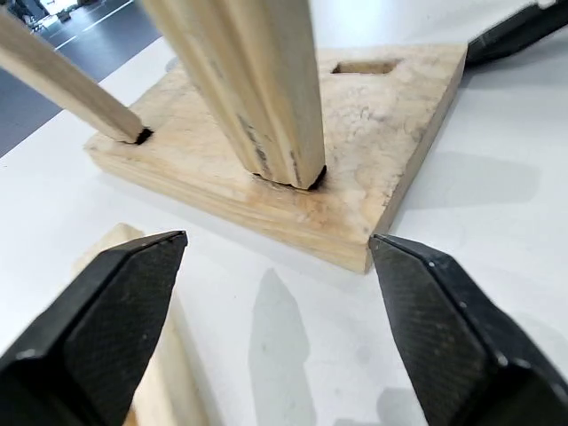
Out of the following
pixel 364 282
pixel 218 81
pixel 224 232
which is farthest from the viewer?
pixel 224 232

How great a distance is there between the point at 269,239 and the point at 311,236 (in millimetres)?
33

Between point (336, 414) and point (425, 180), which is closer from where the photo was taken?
point (336, 414)

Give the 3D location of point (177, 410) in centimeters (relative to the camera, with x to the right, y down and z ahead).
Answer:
(-3.9, 6.7, 9.8)

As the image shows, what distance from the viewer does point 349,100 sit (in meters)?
0.150

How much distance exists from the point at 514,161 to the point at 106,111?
0.758ft

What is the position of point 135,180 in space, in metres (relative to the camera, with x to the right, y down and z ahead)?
(-0.110, -0.034, 0.201)

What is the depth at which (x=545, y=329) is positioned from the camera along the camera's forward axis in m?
0.094

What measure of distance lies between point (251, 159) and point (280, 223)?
0.105 feet

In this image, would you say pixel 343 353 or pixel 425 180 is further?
pixel 425 180

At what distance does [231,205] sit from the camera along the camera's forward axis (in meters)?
0.142

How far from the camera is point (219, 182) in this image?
143 mm

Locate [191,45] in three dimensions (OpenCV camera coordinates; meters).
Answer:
(-0.027, -0.054, 0.080)

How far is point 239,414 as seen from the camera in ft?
0.340

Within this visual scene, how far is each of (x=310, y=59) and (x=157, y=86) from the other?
0.665 ft

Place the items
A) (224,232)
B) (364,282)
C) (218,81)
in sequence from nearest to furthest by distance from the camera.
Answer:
(218,81), (364,282), (224,232)

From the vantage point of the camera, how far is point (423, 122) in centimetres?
12.9

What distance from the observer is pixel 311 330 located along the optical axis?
113mm

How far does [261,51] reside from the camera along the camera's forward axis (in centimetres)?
7.3

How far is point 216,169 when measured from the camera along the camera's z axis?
149mm

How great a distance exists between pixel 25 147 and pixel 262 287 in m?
0.361

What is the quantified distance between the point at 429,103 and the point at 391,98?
1.9 cm

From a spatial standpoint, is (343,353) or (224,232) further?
(224,232)
